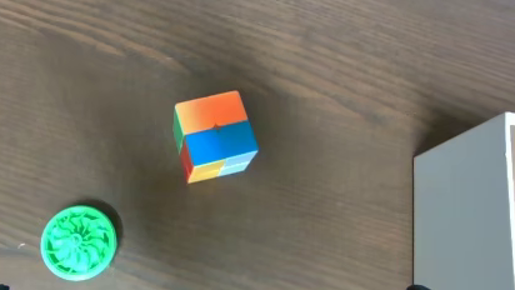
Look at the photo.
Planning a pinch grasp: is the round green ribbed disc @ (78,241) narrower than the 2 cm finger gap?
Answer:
no
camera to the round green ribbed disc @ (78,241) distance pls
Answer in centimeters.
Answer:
28.2 cm
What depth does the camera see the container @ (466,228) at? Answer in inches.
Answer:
10.9 in
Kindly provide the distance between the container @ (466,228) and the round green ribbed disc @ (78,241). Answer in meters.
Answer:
0.268 m
